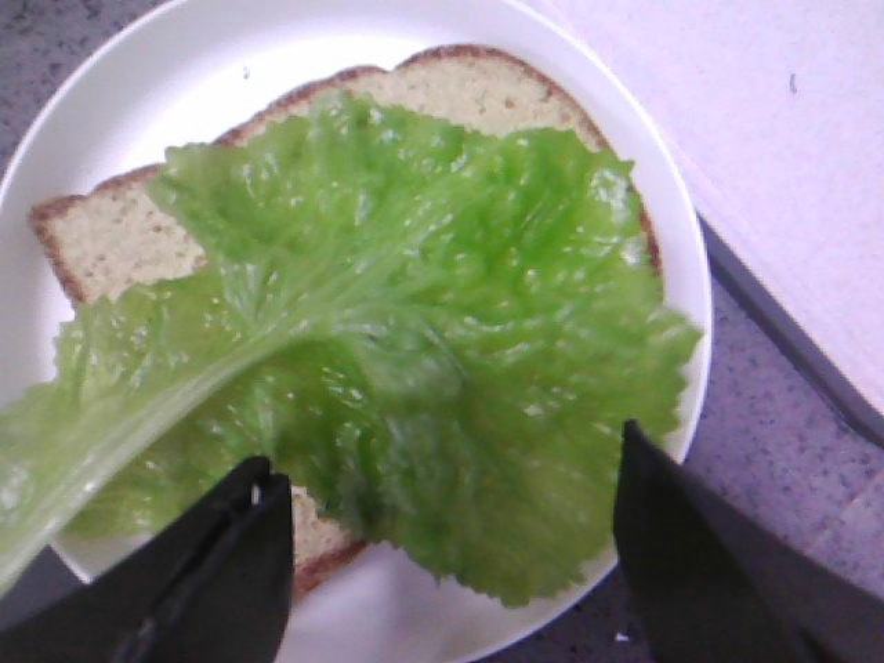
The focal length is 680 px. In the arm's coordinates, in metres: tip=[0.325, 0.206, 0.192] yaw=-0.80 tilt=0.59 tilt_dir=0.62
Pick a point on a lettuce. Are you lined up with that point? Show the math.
Lettuce: pixel (424, 318)
Going straight down, the gripper lands at: (442, 496)
Error right in the image ≈ -0.003 m
Error up in the image ≈ 0.038 m
Image right, in the arm's axes = (cos(yaw), sin(yaw)) = (cos(-0.80), sin(-0.80)) = (0.697, -0.717)
Image up, in the arm's axes = (-sin(yaw), cos(yaw)) = (0.717, 0.697)
Move = error right × image right + error up × image up = -0.003 × (0.697, -0.717) + 0.038 × (0.717, 0.697) = (0.025, 0.029) m
New position = tip + move = (0.325, 0.206) + (0.025, 0.029) = (0.350, 0.235) m
Length of the move = √(0.025² + 0.029²) = 0.038 m
Lined up (within 0.02 m)? 0.038 ≥ 0.02, so no
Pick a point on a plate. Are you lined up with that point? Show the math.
Plate: pixel (198, 65)
Going straight down, the gripper lands at: (442, 496)
Error right in the image ≈ -0.064 m
Error up in the image ≈ 0.118 m
Image right, in the arm's axes = (cos(yaw), sin(yaw)) = (cos(-0.80), sin(-0.80)) = (0.697, -0.717)
Image up, in the arm's axes = (-sin(yaw), cos(yaw)) = (0.717, 0.697)
Move = error right × image right + error up × image up = -0.064 × (0.697, -0.717) + 0.118 × (0.717, 0.697) = (0.040, 0.128) m
New position = tip + move = (0.325, 0.206) + (0.040, 0.128) = (0.365, 0.334) m
Length of the move = √(0.040² + 0.128²) = 0.134 m
Lined up (within 0.02 m)? 0.134 ≥ 0.02, so no
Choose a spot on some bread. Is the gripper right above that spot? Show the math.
Bread: pixel (108, 241)
Going straight down, the gripper lands at: (442, 496)
Error right in the image ≈ -0.080 m
Error up in the image ≈ 0.062 m
Image right, in the arm's axes = (cos(yaw), sin(yaw)) = (cos(-0.80), sin(-0.80)) = (0.697, -0.717)
Image up, in the arm's axes = (-sin(yaw), cos(yaw)) = (0.717, 0.697)
Move = error right × image right + error up × image up = -0.080 × (0.697, -0.717) + 0.062 × (0.717, 0.697) = (-0.011, 0.101) m
New position = tip + move = (0.325, 0.206) + (-0.011, 0.101) = (0.314, 0.307) m
Length of the move = √((-0.011)² + 0.101²) = 0.102 m
Lined up (within 0.02 m)? 0.102 ≥ 0.02, so no
